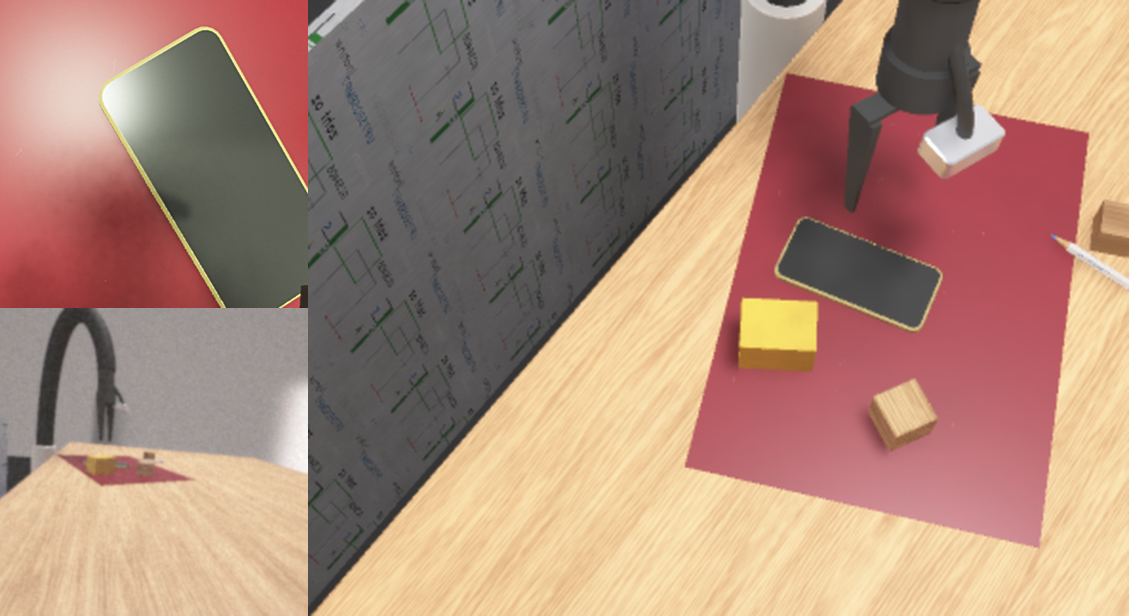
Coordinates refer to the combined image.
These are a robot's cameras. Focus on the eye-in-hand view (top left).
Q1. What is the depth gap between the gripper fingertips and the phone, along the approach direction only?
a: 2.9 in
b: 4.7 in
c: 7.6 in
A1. a

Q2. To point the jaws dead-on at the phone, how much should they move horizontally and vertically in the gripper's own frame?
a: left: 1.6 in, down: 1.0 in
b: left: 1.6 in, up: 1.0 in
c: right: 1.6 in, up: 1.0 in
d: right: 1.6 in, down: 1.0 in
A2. c

